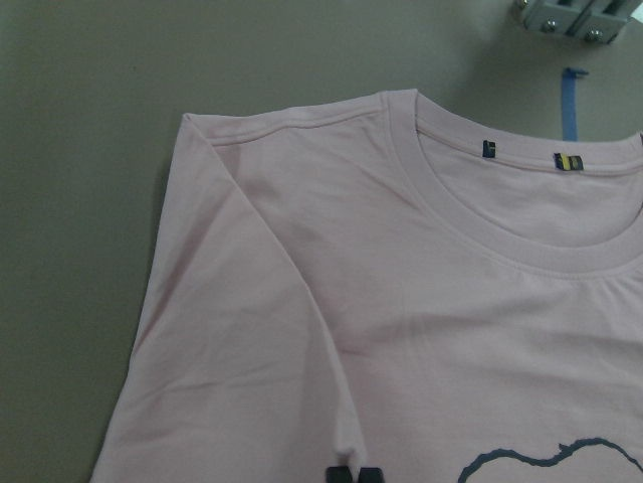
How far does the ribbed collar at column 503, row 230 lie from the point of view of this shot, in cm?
approx. 27.4 centimeters
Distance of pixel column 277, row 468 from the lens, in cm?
approx. 21.2 centimeters
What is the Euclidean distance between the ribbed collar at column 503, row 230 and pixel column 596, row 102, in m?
approx. 0.127 meters
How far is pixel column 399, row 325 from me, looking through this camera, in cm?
approx. 24.7 centimeters
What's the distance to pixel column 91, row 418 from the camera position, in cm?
approx. 21.5 centimeters
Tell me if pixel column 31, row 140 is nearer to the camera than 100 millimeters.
no
